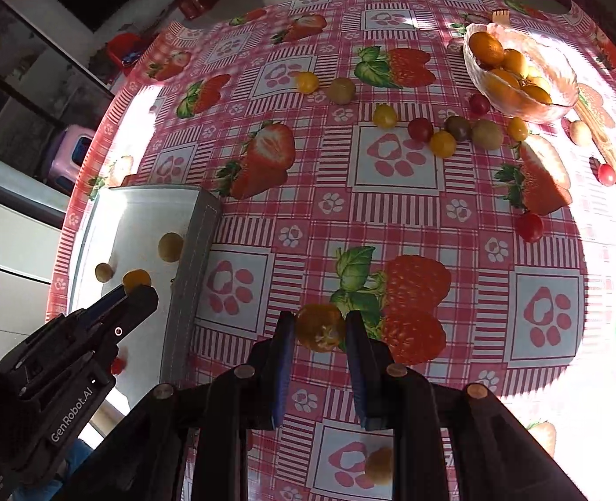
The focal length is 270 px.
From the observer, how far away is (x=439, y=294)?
0.164m

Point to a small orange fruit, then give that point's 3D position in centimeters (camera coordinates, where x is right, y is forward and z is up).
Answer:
(320, 327), at (0.5, 11.0, -3.2)

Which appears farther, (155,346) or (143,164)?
(143,164)

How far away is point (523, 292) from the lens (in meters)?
0.143

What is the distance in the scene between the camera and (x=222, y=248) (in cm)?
22.5

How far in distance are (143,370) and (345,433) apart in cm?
20.2

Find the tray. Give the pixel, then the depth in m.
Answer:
(145,207), 0.274 m

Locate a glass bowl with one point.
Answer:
(558, 104)

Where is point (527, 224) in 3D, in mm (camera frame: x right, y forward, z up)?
(151, 141, 19)

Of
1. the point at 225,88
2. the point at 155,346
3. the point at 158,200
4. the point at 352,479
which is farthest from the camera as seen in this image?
the point at 225,88

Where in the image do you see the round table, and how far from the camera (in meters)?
(396, 224), 0.185 meters

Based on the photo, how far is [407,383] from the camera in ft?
0.219

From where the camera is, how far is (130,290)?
0.143 m

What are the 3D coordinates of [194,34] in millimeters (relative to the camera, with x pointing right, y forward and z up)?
(-237, 385, 439)

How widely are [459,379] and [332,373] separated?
88 millimetres

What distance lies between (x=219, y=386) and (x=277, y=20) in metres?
0.477

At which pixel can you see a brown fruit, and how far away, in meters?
(379,465), 0.129 meters

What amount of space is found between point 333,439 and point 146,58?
0.596m

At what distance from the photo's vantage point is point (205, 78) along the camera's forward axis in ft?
1.051

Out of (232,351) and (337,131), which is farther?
(337,131)

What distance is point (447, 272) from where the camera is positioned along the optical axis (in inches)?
6.52

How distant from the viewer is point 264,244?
0.214 m
